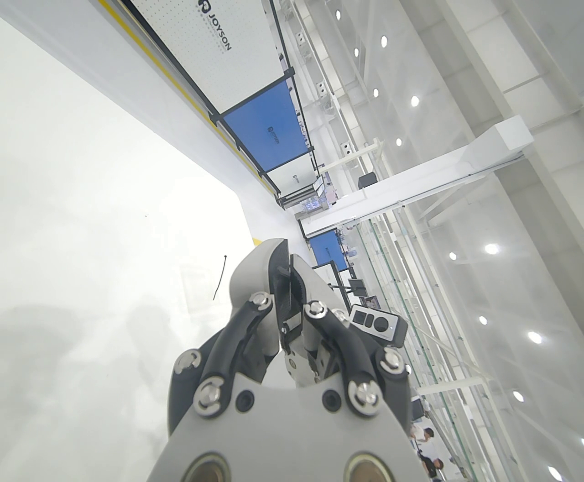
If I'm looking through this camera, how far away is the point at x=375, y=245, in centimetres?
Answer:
The point at x=375, y=245 sits about 517.2 centimetres away.
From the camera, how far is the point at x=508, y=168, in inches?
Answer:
98.4 inches, roughly.
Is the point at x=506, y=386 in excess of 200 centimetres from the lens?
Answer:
yes
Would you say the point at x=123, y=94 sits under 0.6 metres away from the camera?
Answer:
no
